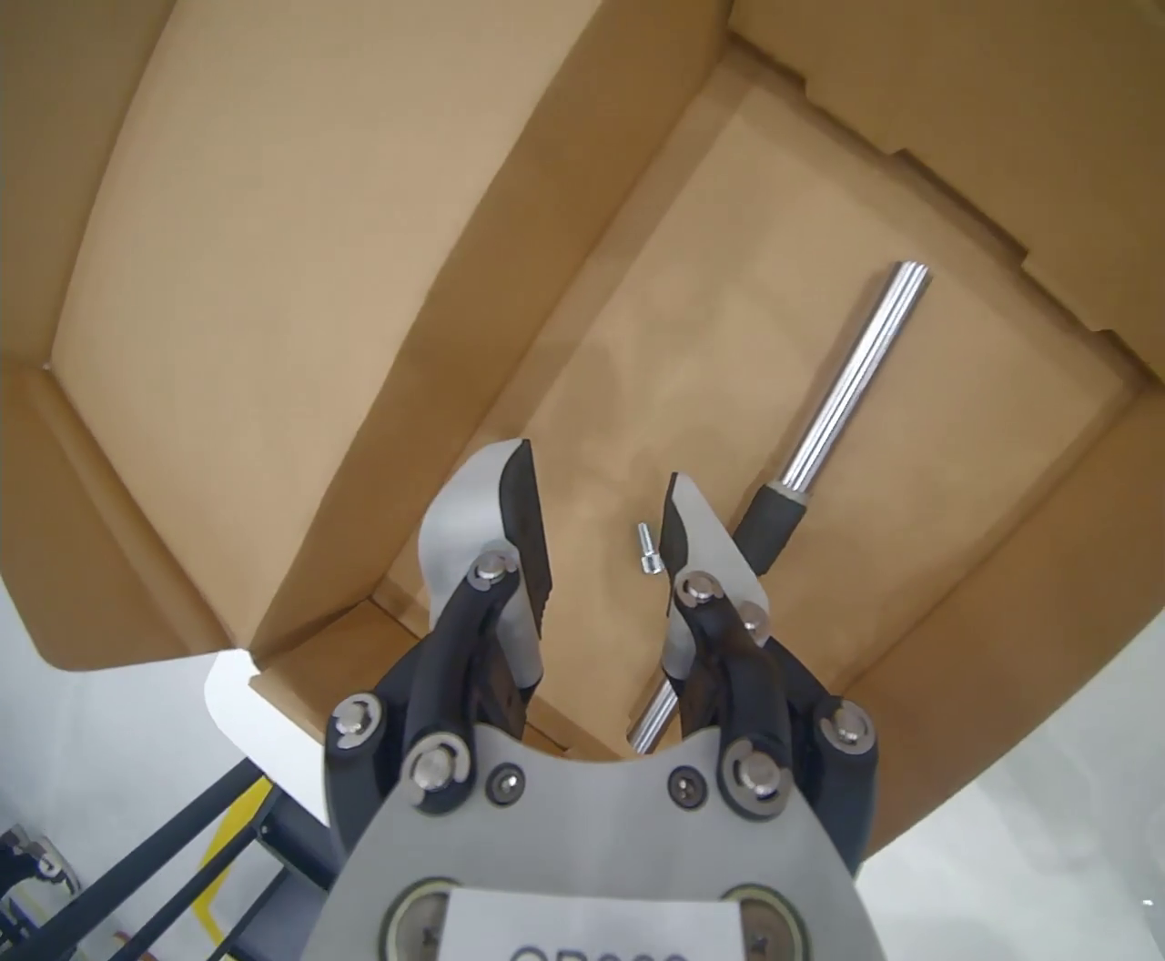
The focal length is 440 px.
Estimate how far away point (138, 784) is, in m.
1.486
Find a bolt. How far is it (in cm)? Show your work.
Pixel: (646, 551)
Endpoints: (642, 522), (655, 574)
Size in the image = √((655 - 642)² + (574 - 522)²) = 54 px
Real size ≈ 2.4 cm
Depth = focal length × real size / size in the image = 440 × 2.4 / 54 = 19.6 cm
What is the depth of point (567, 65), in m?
0.113
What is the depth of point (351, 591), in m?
0.207
